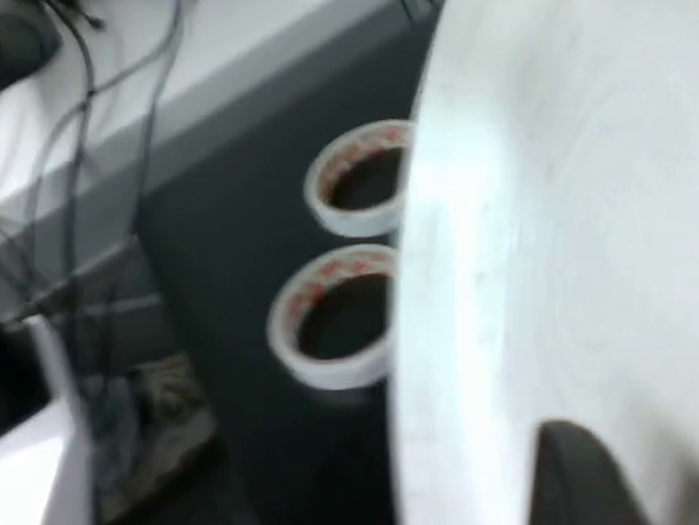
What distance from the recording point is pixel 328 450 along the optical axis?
47.7 centimetres

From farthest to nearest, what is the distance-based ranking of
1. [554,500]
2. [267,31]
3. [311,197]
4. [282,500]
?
[267,31] → [311,197] → [282,500] → [554,500]

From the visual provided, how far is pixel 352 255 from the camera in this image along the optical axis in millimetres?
547

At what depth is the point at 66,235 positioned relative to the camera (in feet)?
2.494

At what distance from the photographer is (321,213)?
57.8cm

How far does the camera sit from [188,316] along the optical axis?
0.585 meters

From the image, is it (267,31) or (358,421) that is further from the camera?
(267,31)

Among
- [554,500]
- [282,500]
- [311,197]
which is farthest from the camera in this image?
[311,197]

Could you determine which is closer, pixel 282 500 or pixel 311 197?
pixel 282 500

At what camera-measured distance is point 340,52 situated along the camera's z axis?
75.1 centimetres

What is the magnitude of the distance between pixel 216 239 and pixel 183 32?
10.67 inches

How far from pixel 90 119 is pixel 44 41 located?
0.156 metres

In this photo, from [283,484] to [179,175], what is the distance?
0.299 meters

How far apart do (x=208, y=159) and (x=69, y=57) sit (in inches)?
10.40

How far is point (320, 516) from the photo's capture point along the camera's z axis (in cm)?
45.6

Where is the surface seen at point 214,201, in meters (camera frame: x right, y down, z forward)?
(-0.099, -0.045, 0.649)

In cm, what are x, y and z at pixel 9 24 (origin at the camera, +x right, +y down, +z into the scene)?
(-34.1, -24.0, 88.3)

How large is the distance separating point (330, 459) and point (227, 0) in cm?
49.0

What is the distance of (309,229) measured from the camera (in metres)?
0.589

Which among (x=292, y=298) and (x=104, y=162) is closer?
(x=292, y=298)

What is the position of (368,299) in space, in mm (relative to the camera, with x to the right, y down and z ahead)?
(11, 22, 531)

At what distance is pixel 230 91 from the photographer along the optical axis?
2.502 feet
